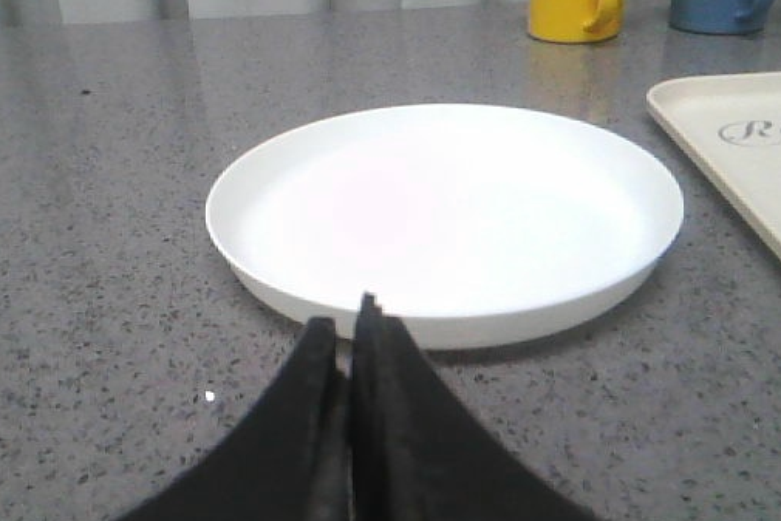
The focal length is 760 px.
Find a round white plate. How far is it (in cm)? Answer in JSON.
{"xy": [443, 218], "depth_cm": 31.7}
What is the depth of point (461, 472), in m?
0.071
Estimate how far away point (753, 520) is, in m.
0.176
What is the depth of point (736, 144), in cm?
36.5
